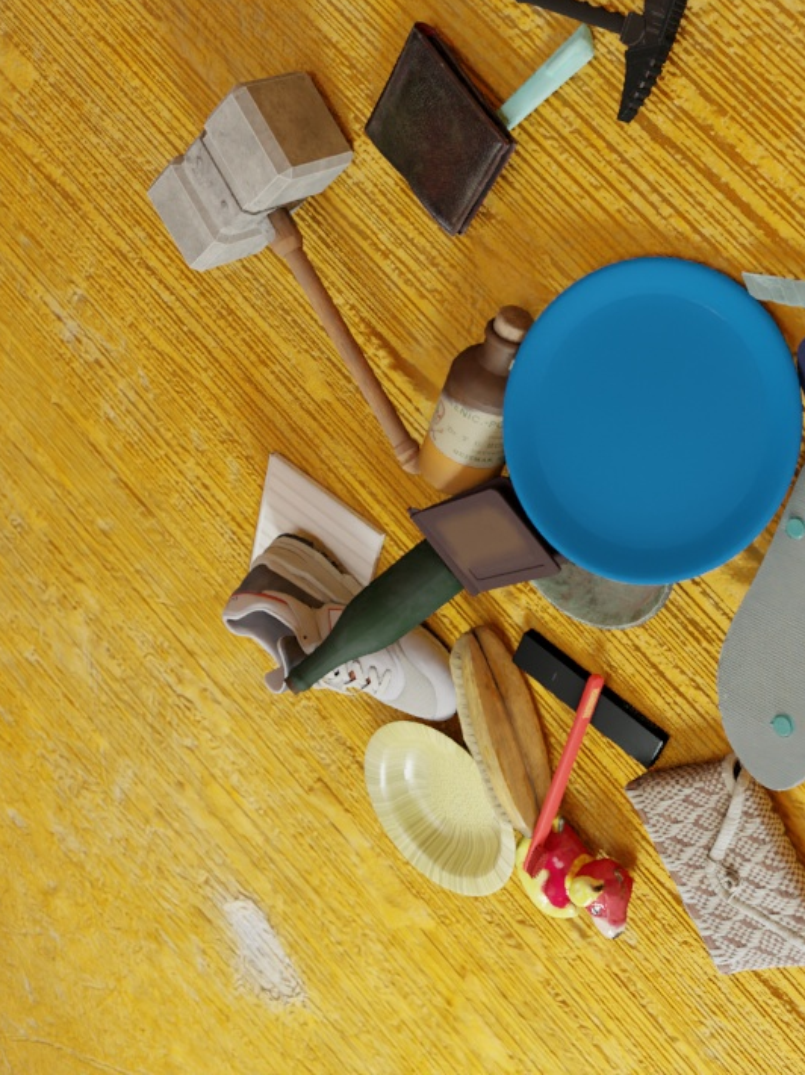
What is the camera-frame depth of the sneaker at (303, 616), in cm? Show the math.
Edges: (253, 559), (453, 716)
True size across the view ≈ 22.9 cm
Apparent size = sqrt((453 - 253)^2 + (716 - 559)^2) = 254 px
Focal length ≈ 1390 px
Depth = focal length * true size / apparent size = 1390 * 22.9 / 254 = 125.3 cm
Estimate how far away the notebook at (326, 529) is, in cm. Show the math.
Edges: (258, 511), (385, 541)
True size across the view ≈ 12.5 cm
Apparent size = sqrt((385 - 258)^2 + (541 - 511)^2) = 130 px
Depth = focal length * true size / apparent size = 1390 * 12.5 / 130 = 133.7 cm
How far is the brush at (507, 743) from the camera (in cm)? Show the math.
Edges: (470, 630), (533, 830)
True size across the view ≈ 18.2 cm
Apparent size = sqrt((533 - 470)^2 + (830 - 630)^2) = 210 px
Depth = focal length * true size / apparent size = 1390 * 18.2 / 210 = 120.5 cm
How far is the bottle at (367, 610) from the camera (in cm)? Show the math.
Edges: (288, 690), (446, 563)
True size across the view ≈ 17.2 cm
Apparent size = sqrt((446 - 288)^2 + (690 - 563)^2) = 203 px
Depth = focal length * true size / apparent size = 1390 * 17.2 / 203 = 117.8 cm
